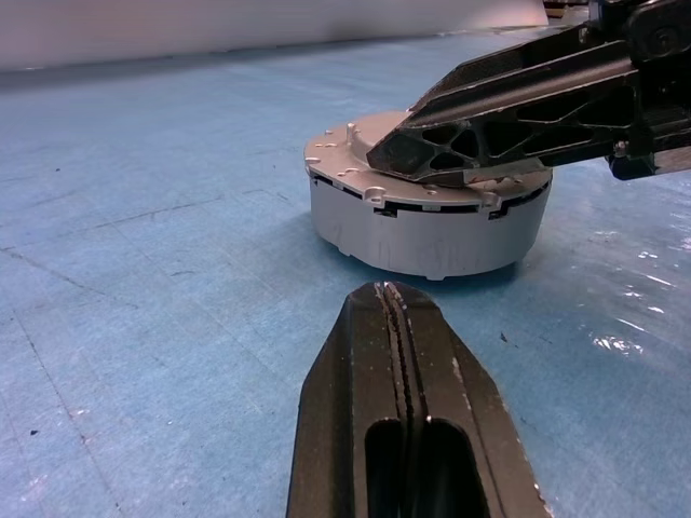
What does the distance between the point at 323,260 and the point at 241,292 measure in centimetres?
3.7

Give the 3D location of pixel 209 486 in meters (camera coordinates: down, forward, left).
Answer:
(0.052, 0.098, 0.032)

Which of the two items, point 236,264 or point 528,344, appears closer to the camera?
point 528,344

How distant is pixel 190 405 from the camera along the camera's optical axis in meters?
0.116

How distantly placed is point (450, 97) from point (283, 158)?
161 millimetres

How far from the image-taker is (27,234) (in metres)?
0.183

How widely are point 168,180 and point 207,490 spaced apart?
0.592ft

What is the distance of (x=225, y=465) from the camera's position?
102 millimetres

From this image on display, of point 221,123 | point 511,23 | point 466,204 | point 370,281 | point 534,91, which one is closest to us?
point 534,91

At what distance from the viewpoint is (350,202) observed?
0.486 feet

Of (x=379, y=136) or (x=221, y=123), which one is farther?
(x=221, y=123)

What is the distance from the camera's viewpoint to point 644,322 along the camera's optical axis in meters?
0.151

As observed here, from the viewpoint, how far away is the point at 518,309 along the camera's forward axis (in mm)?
154

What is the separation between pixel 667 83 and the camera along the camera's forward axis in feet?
0.334

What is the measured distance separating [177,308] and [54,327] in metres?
0.039

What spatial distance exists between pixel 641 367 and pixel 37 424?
177 mm

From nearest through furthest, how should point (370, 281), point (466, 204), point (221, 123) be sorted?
point (466, 204) < point (370, 281) < point (221, 123)

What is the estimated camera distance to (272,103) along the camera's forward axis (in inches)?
14.86

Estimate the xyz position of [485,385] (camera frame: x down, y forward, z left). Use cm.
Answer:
(1.9, 6.6, -2.1)

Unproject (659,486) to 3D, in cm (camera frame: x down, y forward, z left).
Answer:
(5.4, 10.2, -7.5)

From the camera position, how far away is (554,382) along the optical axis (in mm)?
128

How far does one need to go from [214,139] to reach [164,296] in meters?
0.169

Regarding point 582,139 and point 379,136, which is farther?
point 379,136
